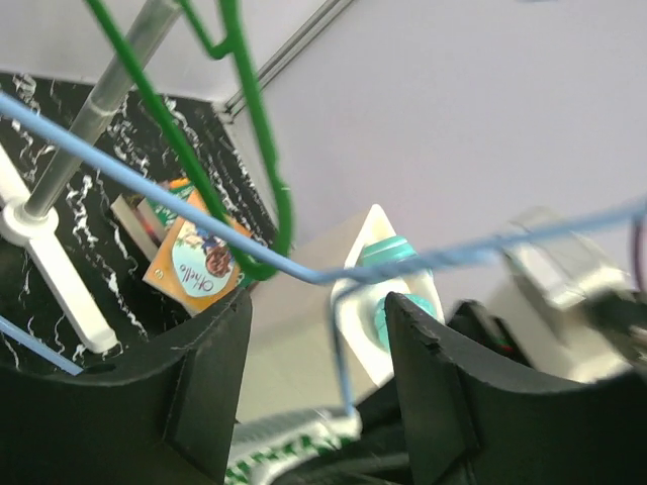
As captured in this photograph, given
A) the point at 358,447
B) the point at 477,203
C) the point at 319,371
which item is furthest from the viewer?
the point at 477,203

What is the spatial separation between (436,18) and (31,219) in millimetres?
717

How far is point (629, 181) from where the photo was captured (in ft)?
2.08

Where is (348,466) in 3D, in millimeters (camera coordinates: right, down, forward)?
(11, 105, 187)

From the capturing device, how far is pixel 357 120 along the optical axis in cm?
83.6

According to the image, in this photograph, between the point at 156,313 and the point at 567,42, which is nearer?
the point at 156,313

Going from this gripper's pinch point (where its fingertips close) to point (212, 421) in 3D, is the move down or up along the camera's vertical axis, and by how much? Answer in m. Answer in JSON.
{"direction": "down", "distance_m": 0.024}

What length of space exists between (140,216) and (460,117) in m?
0.58

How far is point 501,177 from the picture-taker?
72.5cm

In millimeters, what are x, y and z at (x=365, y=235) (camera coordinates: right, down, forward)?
(57, -14, 556)

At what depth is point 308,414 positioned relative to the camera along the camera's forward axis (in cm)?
19.6

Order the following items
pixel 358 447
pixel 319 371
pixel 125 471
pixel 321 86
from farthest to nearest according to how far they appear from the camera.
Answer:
pixel 321 86, pixel 319 371, pixel 358 447, pixel 125 471

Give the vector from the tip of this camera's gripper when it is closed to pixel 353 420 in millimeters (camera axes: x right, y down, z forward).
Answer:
(16, 65, 41)

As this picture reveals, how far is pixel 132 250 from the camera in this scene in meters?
0.59

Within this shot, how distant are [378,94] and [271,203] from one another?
32.9cm

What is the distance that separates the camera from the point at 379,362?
508mm

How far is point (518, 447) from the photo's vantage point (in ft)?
0.18

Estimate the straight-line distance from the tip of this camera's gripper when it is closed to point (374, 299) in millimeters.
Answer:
432

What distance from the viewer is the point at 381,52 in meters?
0.78

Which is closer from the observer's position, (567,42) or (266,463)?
(266,463)

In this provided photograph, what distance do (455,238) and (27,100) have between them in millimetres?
758

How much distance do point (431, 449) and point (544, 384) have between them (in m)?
0.04

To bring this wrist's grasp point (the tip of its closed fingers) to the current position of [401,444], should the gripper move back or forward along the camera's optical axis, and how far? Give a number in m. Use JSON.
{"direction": "forward", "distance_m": 0.034}

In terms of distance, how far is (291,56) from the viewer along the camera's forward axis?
85.7cm

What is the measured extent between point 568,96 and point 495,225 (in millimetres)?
246

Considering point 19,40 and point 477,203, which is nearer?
point 19,40

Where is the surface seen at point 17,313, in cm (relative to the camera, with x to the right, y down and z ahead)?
(-35.3, 7.8, 44.8)
